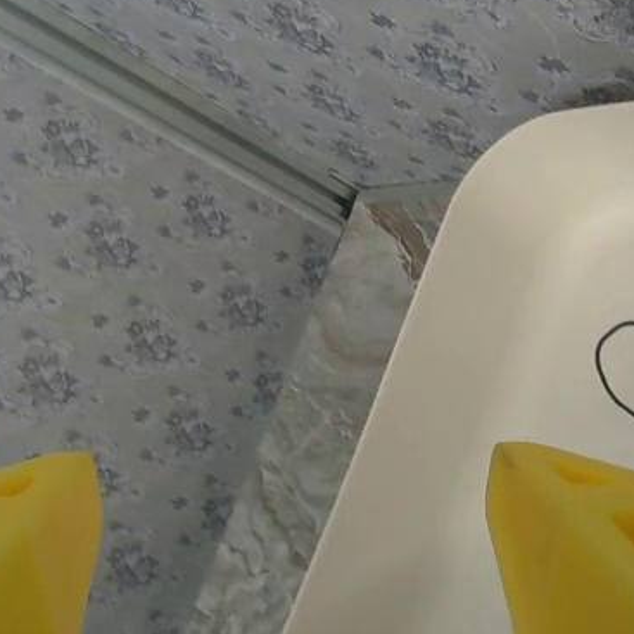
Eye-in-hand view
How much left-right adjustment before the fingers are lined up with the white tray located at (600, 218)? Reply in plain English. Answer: Seen from the wrist camera, the white tray located at (600, 218) is offset from the fingertips by 6.3 inches right.
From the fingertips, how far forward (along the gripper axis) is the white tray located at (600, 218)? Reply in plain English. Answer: Moving straight along its axis, the tool tip reaches the level of the white tray located at (600, 218) after 9.5 inches.
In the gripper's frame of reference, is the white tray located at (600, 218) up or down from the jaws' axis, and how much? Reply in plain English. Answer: The up/down offset of the white tray located at (600, 218) from the tool axis, in the tool frame, is 2.8 inches down.
